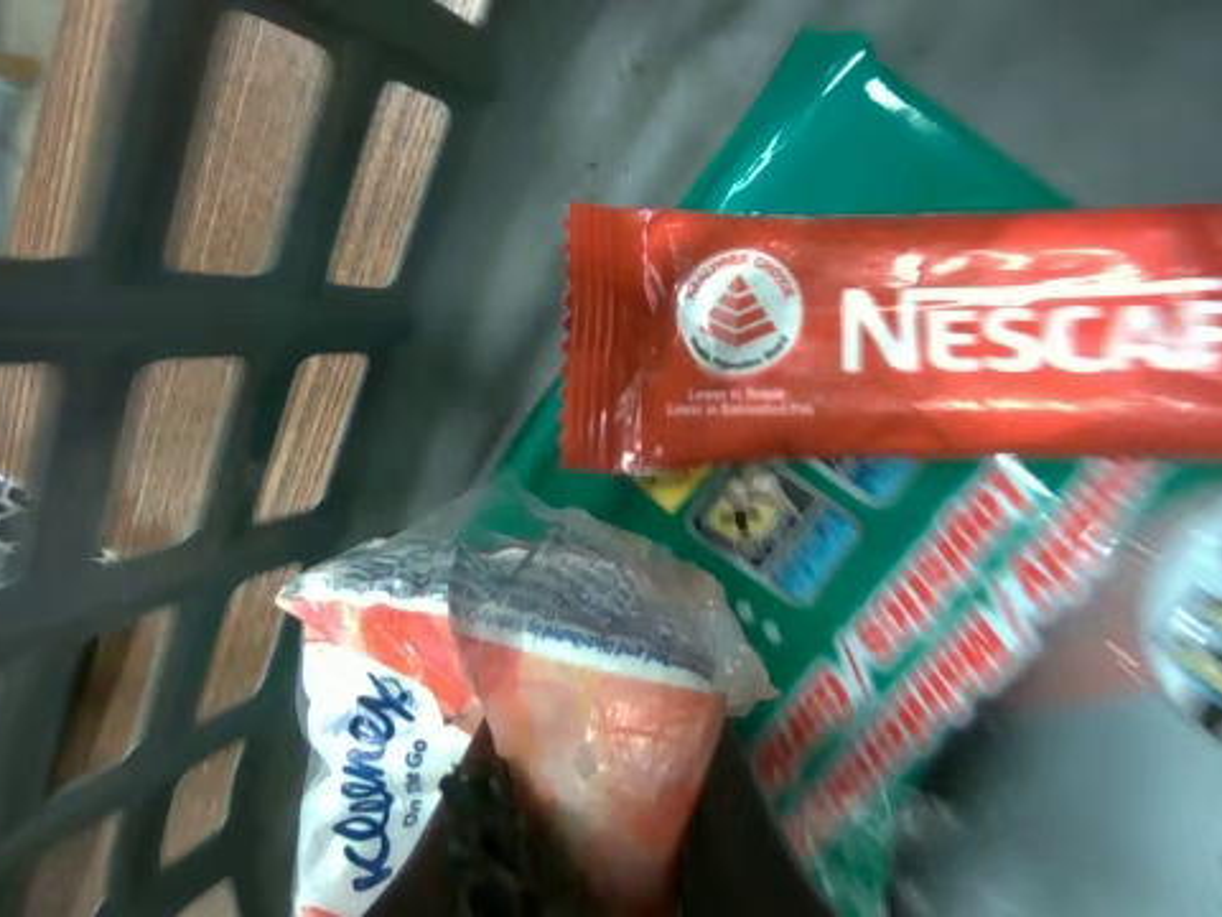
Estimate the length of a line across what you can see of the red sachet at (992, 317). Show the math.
Real size ≈ 2.8 cm
Endpoints: (992, 216), (993, 453)
Size in the image = √((993 − 992)² + (453 − 216)²) = 237 px
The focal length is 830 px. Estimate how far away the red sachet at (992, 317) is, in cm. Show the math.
Depth = focal length × real size ÷ size in the image = 830 × 2.8 ÷ 237 = 9.8 cm
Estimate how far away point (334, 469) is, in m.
0.13
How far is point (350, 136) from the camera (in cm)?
10.0
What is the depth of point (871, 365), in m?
0.10
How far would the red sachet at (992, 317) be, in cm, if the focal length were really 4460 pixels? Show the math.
Depth = focal length × real size ÷ size in the image = 4460 × 2.8 ÷ 237 = 52.7 cm
